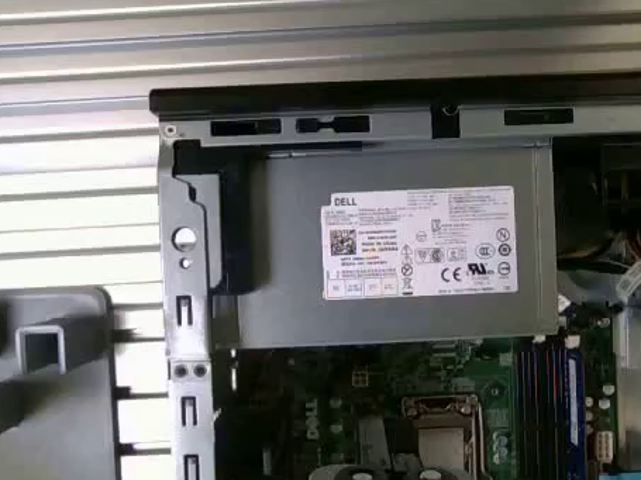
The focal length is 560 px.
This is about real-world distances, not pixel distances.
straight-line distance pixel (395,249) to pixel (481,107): 6.4 cm
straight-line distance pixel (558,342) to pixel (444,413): 8.6 cm
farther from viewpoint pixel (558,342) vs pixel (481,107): pixel (558,342)
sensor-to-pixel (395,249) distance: 22.3 cm
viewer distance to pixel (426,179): 22.4 cm
